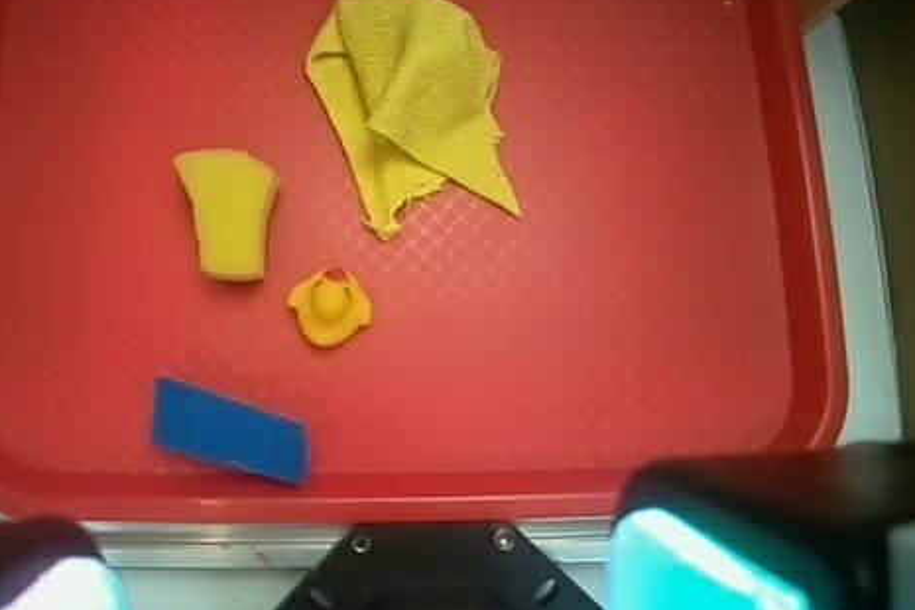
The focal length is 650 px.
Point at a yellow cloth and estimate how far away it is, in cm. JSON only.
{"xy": [408, 103], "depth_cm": 27.0}
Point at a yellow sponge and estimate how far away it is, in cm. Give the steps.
Location: (231, 215)
Edges: (226, 148), (226, 280)
Apparent size = 280 - 148 = 132 px
Actual size ≈ 5.7 cm
Distance = focal length × actual size / apparent size = 650 × 5.7 / 132 = 28.1 cm
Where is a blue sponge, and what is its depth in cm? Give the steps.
Location: (231, 427)
Edges: (154, 410), (309, 454)
Apparent size = √((309 - 154)² + (454 - 410)²) = 161 px
Actual size ≈ 6.9 cm
Distance = focal length × actual size / apparent size = 650 × 6.9 / 161 = 27.9 cm
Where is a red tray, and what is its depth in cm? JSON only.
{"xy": [644, 408], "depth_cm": 29.1}
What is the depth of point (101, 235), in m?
0.29
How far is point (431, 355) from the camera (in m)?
0.29
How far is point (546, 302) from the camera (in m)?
0.29
